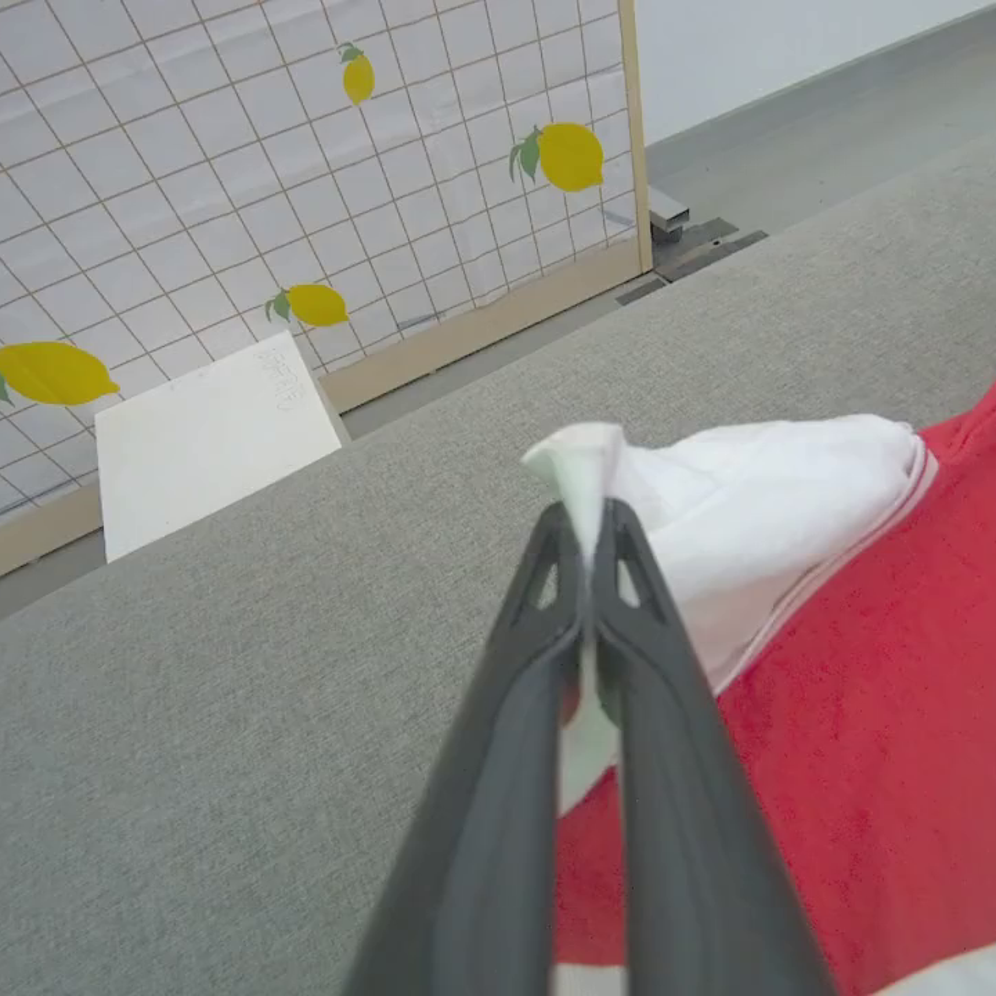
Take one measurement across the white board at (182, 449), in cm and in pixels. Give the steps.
True span ≈ 22.8 cm
Opposite edges: (100, 489), (318, 385)
Span in the image = sqrt((318 - 100)^2 + (489 - 385)^2) = 242 px
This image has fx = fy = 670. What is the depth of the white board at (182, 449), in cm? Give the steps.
Depth = focal length * true span / span in the image = 670 * 22.8 / 242 = 63.1 cm
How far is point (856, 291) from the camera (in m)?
0.319
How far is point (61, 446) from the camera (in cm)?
70.7
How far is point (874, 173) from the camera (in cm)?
100.8
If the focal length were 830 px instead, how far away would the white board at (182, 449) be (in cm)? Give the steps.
Depth = focal length * true span / span in the image = 830 * 22.8 / 242 = 78.2 cm
